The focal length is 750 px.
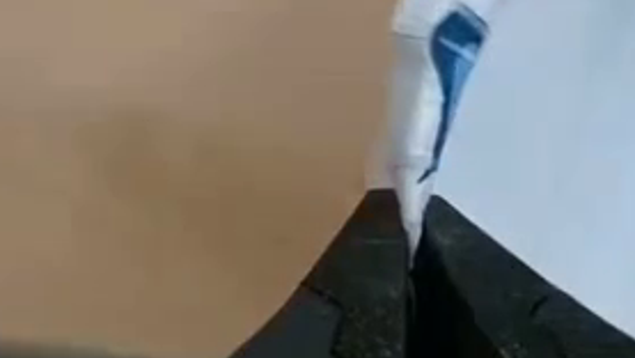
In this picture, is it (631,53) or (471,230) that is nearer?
(471,230)

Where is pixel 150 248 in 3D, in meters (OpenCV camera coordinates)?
(-0.049, 0.020, 0.221)

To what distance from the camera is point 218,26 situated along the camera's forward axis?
0.24m

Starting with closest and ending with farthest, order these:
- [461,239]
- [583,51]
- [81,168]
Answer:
[461,239], [583,51], [81,168]

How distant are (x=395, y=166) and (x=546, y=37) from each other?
7.1 centimetres

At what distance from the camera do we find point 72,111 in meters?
0.22

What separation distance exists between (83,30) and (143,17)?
0.73 inches

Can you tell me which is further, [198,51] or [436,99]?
[198,51]

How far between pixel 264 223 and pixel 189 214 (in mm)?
24

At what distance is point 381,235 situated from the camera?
9.0cm

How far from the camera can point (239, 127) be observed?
0.773ft

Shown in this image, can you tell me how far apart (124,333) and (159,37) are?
3.49 inches

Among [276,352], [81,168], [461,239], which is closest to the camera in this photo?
[276,352]

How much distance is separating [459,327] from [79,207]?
164 millimetres

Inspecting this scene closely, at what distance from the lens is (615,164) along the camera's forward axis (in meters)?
0.17

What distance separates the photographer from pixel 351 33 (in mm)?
253

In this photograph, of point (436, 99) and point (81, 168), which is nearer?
point (436, 99)

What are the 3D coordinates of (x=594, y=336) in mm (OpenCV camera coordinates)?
(24, 14, 66)

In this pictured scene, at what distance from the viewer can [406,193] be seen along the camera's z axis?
9.8 centimetres

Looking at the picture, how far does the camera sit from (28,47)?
8.54 inches

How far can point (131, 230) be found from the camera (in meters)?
0.22

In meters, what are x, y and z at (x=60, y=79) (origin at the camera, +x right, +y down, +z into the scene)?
(-0.076, -0.030, 0.219)

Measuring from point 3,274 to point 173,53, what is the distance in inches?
3.15
